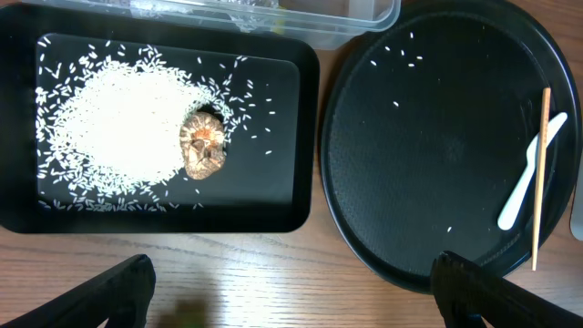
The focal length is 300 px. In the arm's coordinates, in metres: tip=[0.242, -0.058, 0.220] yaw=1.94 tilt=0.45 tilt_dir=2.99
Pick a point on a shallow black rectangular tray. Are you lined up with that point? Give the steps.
Shallow black rectangular tray: at (256, 195)
Going straight down, the gripper lands at: (243, 180)
Gap right in the picture ≈ 0.014 m
Gap up in the picture ≈ -0.016 m
Picture right, in the arm's axes = (cos(yaw), sin(yaw)) = (cos(1.94), sin(1.94)) = (-0.361, 0.933)
Picture up, in the arm's axes = (-sin(yaw), cos(yaw)) = (-0.933, -0.361)
Move = gap right × picture right + gap up × picture up = 0.014 × (-0.361, 0.933) + (-0.016) × (-0.933, -0.361) = (0.010, 0.019) m
Goal = tip + move = (0.242, -0.058) + (0.010, 0.019) = (0.252, -0.039) m
Length of the move = √(0.010² + 0.019²) = 0.021 m
Lined up (within 0.02 m)? 0.021 ≥ 0.02, so no
